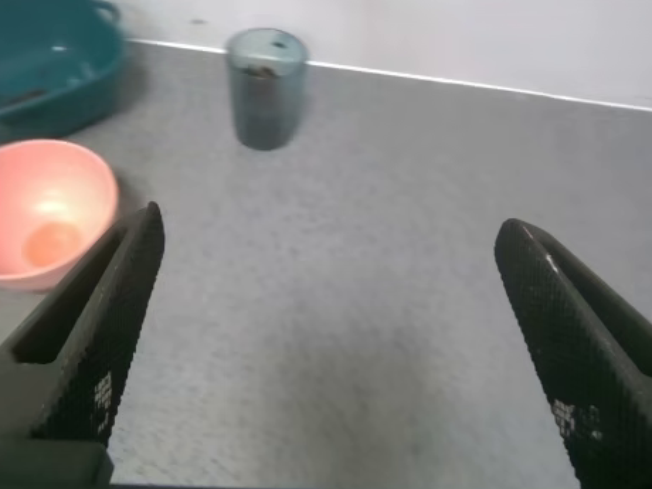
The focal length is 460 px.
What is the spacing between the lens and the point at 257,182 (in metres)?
0.511

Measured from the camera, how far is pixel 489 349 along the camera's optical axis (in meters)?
0.441

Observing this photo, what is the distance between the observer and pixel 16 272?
40.1 cm

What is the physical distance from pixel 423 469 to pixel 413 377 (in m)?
0.075

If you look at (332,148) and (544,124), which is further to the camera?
(544,124)

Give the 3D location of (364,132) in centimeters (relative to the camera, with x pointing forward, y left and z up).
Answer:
(57.8, -4.7, 13.9)

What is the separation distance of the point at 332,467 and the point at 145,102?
0.462 metres

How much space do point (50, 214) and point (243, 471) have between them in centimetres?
30.5

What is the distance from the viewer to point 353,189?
525mm

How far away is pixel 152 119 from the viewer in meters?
0.541

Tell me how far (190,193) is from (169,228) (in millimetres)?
50

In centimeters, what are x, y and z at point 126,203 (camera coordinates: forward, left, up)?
(47.0, 21.0, 4.3)

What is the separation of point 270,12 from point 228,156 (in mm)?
205

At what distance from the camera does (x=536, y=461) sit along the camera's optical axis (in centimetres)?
39.2

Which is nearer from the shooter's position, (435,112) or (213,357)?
(213,357)

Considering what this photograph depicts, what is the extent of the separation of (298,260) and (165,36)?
15.13 inches

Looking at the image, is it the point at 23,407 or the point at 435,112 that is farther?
the point at 435,112

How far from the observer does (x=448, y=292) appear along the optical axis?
46.8 centimetres

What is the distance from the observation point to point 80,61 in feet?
1.844

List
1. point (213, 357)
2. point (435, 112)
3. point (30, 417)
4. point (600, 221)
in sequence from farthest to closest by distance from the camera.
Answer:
point (435, 112), point (600, 221), point (213, 357), point (30, 417)

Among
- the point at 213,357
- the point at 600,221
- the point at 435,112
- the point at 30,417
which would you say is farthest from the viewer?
the point at 435,112

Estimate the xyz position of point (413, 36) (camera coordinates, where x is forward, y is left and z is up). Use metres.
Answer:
(0.602, -0.111, 0.268)

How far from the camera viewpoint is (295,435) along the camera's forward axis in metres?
0.373
